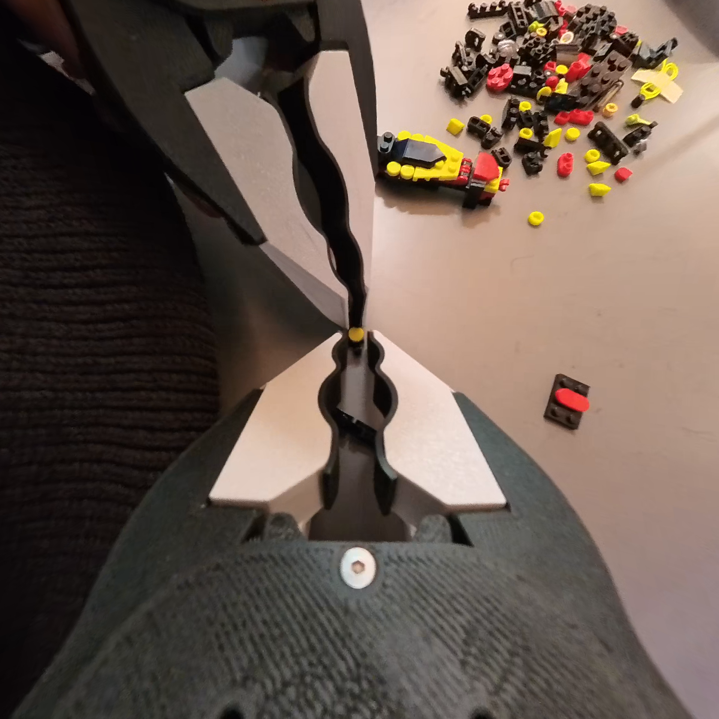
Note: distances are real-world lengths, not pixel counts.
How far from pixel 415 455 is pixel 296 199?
0.301 ft

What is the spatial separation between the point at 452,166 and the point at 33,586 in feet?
0.801

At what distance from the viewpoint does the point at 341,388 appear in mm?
153

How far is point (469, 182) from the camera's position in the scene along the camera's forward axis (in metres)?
0.175

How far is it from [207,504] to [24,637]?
0.086 meters

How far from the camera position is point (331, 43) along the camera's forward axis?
0.100m

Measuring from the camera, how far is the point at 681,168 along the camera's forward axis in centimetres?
19.8

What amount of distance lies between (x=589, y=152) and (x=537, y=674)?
0.872 feet

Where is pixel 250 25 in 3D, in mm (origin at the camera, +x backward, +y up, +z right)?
(-87, 97, -32)

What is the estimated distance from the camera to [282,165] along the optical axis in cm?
9.8

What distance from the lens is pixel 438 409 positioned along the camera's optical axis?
88 millimetres

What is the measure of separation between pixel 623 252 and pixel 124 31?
23.8cm

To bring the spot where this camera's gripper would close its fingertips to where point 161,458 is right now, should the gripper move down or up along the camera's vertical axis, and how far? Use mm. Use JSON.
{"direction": "down", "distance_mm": 50}

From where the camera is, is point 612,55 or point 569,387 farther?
point 612,55

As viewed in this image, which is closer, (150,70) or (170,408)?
(150,70)

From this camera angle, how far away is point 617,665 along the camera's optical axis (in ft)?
0.141

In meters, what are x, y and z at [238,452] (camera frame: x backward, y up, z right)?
(-0.074, -0.023, -0.030)

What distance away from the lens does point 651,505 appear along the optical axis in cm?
14.4

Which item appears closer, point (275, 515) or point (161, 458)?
point (275, 515)

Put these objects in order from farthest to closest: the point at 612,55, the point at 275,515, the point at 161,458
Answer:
the point at 612,55 → the point at 161,458 → the point at 275,515

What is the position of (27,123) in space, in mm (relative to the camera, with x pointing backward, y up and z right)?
(-106, 83, -116)

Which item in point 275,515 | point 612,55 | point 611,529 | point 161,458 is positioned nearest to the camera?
point 275,515

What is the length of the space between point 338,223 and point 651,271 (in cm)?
18.8

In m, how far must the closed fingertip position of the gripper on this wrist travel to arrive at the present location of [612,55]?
0.257

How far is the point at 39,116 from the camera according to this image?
108 mm

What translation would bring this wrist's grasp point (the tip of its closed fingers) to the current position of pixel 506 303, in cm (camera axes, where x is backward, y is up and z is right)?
(-1.6, 1.7, 8.2)

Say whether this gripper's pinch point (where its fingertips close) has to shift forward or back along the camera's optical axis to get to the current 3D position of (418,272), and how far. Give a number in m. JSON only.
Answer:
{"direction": "forward", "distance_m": 0.019}
